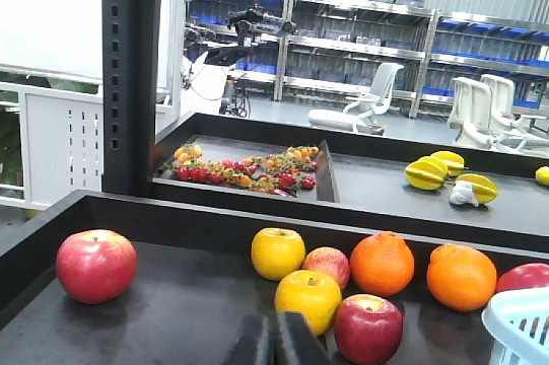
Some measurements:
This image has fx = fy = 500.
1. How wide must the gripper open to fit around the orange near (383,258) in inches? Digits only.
3.7
